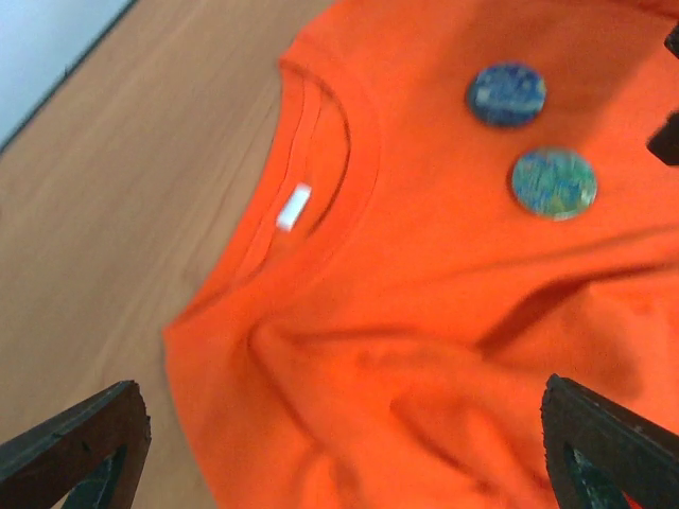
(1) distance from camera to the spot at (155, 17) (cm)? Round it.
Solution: 32 cm
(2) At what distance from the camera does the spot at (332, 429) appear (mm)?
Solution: 193 mm
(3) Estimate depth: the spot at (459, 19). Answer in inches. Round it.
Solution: 11 in
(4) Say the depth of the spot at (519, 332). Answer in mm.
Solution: 207 mm
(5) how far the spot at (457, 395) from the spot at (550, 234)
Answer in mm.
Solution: 99 mm
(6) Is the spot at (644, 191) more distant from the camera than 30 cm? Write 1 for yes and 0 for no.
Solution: 0
